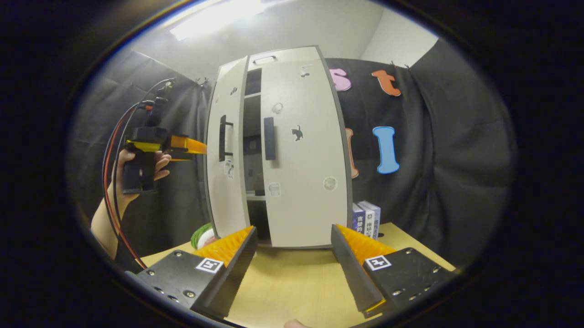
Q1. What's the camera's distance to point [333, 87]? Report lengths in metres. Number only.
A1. 0.437

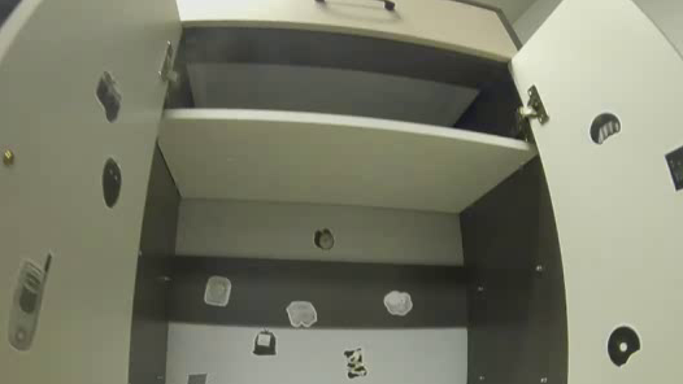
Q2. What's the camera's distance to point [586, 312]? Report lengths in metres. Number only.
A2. 0.387

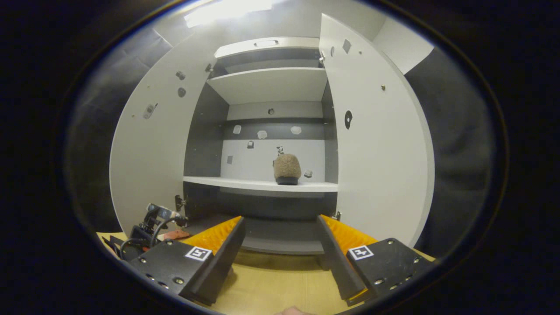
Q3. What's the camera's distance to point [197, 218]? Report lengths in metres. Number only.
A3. 0.414

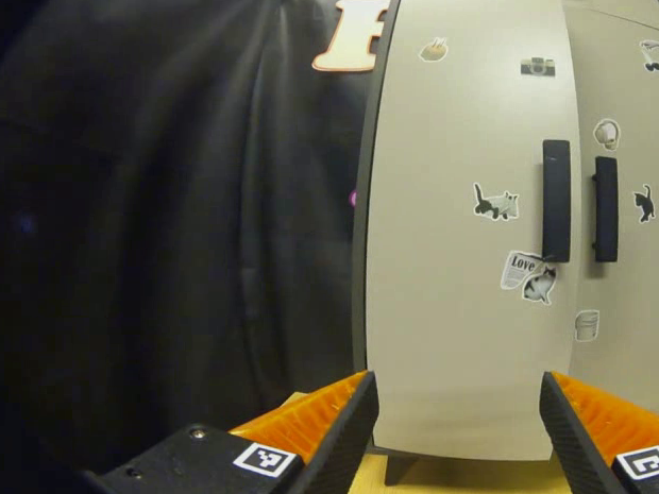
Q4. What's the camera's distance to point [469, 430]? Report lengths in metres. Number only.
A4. 0.354

